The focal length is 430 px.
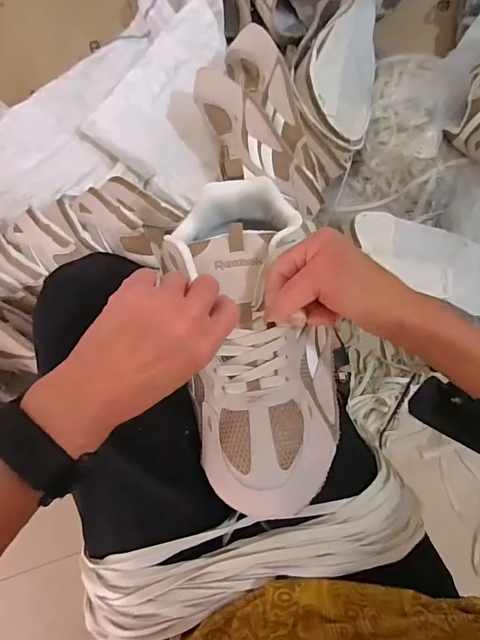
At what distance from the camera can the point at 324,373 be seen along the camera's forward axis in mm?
368

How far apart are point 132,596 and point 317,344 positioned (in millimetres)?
250

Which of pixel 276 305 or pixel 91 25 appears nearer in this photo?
pixel 276 305

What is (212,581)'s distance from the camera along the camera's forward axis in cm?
33.1

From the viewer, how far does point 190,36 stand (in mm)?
674

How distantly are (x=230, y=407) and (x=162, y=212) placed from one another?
1.021 ft

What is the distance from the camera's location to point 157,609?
0.328 m

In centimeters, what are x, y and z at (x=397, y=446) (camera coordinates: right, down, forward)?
(27.0, 21.7, 71.0)

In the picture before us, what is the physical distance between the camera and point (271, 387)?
0.329 meters

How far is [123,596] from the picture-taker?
0.326 m

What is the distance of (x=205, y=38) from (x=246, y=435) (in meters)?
0.630

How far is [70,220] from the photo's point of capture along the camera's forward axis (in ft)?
1.725

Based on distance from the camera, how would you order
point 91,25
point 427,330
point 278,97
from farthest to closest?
point 91,25, point 278,97, point 427,330

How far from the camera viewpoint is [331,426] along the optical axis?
1.136 ft

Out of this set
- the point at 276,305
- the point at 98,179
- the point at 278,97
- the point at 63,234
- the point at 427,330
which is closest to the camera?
the point at 427,330

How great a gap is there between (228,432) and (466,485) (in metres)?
0.568

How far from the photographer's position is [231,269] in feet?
1.096

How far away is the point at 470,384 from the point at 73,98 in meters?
0.729

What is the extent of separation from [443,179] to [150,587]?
0.700 m

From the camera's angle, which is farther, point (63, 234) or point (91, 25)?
point (91, 25)

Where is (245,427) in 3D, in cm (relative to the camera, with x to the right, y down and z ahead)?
(0.4, 8.2, 31.9)

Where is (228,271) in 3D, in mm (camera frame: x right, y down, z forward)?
(-9, -37, 333)

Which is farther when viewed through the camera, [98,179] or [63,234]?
[98,179]
